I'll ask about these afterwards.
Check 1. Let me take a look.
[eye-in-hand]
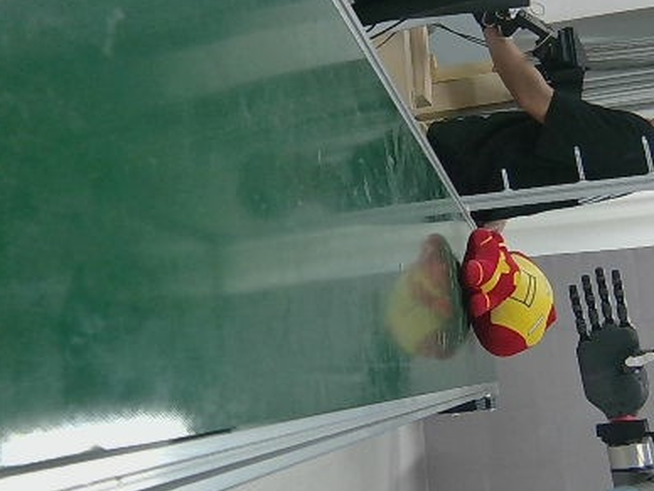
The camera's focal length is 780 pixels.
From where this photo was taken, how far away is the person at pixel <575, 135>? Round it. 190cm.
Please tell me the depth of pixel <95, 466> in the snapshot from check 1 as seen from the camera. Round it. 19cm.
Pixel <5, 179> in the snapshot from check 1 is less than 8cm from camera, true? No.
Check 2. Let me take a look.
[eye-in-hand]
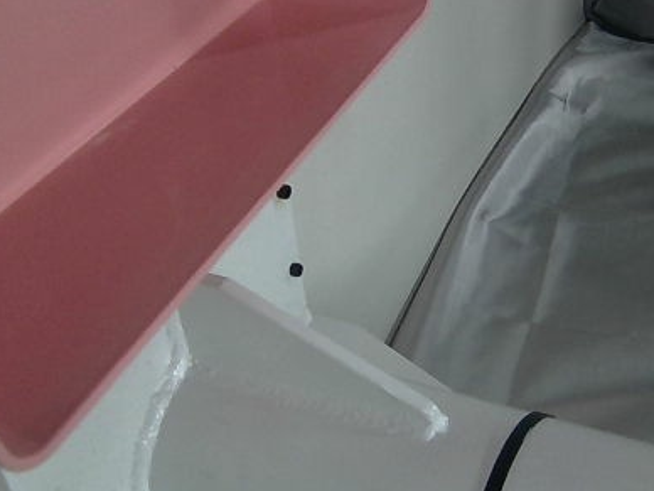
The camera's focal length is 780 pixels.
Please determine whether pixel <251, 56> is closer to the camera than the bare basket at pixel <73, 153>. No.
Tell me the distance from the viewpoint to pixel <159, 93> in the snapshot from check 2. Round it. 39cm.
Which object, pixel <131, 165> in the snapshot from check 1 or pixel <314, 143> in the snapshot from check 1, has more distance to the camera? Pixel <314, 143> in the snapshot from check 1.
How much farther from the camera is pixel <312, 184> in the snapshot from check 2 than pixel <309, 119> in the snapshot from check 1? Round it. 16cm.
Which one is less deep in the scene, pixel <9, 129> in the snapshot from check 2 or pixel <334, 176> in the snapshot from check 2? Pixel <9, 129> in the snapshot from check 2.
